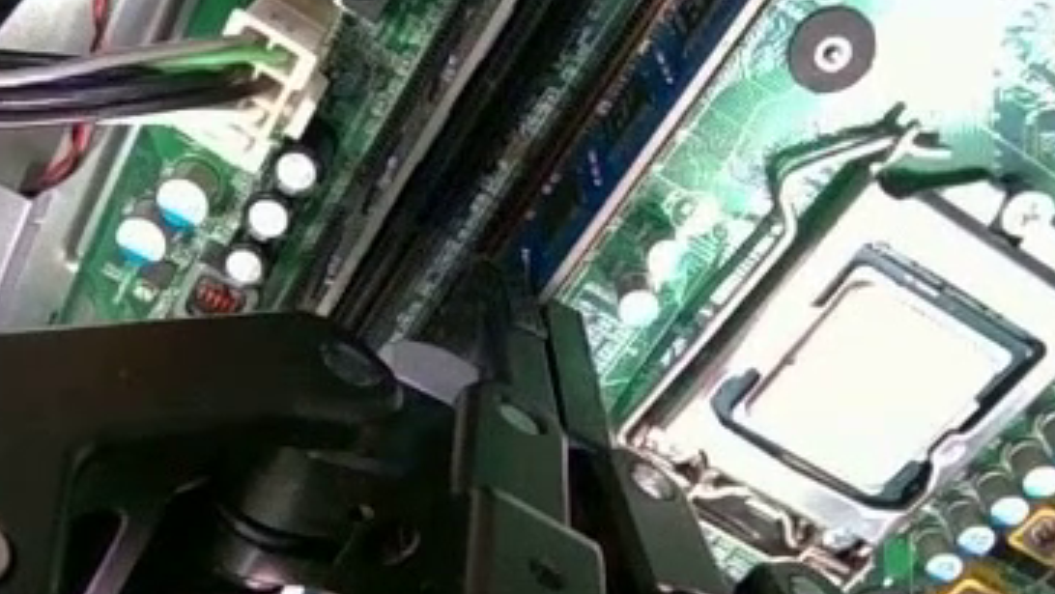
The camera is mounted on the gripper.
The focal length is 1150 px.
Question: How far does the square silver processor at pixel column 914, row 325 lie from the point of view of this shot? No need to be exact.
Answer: Close to 17 cm.

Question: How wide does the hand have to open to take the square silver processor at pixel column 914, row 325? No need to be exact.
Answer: 6 cm

